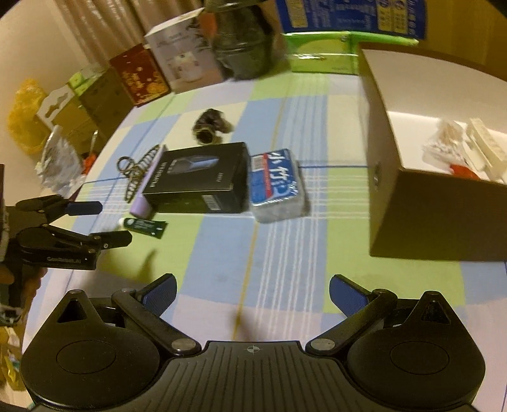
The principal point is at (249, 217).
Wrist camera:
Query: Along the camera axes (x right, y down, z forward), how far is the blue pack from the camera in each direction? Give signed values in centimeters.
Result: 2.5, -3.5, 24.1
